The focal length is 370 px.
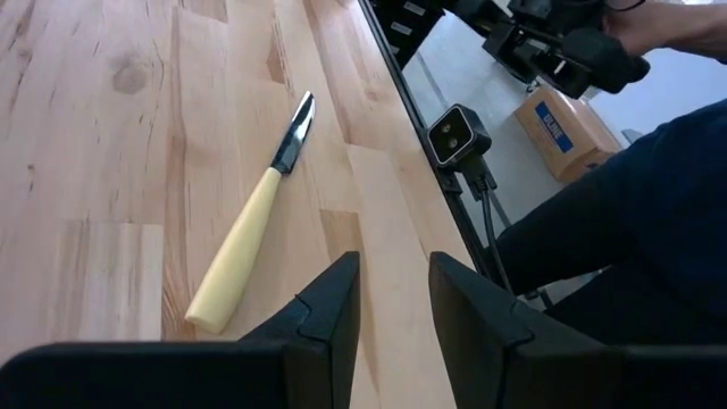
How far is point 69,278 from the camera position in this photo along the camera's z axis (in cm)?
15.6

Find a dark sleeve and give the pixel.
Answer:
[636, 228]

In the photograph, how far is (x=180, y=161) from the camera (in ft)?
0.712

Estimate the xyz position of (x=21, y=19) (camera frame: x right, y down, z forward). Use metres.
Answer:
(-0.205, -0.112, 0.217)

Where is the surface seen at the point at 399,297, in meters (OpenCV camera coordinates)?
(0.022, 0.058, 0.242)

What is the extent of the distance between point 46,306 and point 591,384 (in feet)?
0.618

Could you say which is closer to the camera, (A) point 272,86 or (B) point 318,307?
(B) point 318,307

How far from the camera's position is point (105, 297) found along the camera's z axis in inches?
6.26

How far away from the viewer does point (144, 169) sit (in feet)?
0.665

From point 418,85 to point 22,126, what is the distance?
2.370m

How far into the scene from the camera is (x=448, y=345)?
8.8 centimetres

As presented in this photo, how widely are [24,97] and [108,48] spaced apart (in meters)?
0.066

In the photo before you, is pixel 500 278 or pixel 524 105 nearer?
pixel 500 278

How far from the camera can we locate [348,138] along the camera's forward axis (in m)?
0.314

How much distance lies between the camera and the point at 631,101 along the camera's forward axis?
255.8 cm

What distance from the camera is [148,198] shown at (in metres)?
0.194

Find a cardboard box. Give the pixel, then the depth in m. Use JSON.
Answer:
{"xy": [561, 130], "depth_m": 2.499}

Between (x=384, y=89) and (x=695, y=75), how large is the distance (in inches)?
111.99

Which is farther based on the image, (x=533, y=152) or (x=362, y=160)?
(x=533, y=152)
